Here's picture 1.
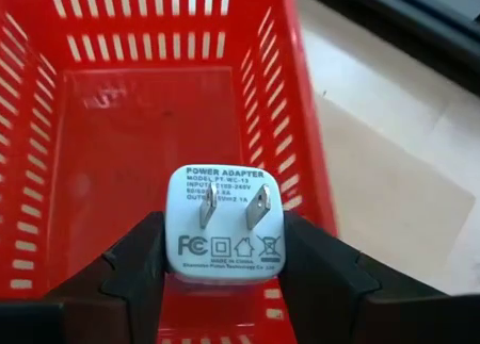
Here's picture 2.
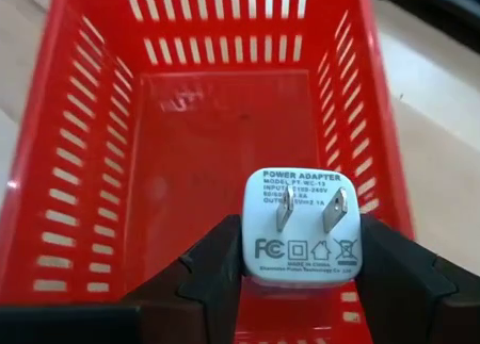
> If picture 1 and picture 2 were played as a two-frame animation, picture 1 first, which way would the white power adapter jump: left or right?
Right
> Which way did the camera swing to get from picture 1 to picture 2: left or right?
Left
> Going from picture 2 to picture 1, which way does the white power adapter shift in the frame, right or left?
Left
